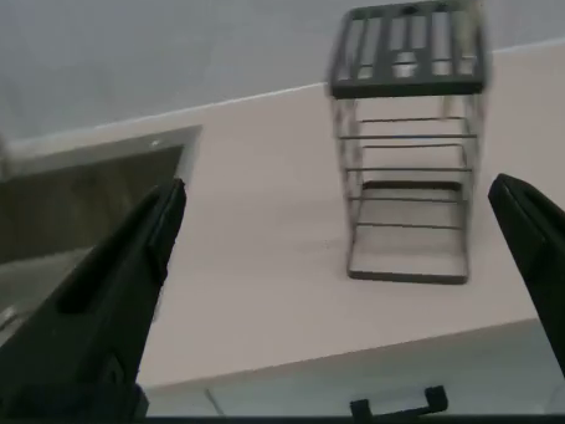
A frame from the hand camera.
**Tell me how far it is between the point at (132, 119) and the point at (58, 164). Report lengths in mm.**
It comes to 161 millimetres.

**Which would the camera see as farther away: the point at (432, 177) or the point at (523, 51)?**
The point at (523, 51), it's more distant.

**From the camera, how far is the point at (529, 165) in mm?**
Depth: 469 millimetres.

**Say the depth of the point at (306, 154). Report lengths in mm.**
Depth: 580 millimetres.

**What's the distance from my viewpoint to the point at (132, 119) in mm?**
I'd estimate 797 millimetres.

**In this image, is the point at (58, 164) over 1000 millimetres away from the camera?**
no

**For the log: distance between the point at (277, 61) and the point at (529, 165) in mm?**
Approximately 470 millimetres.

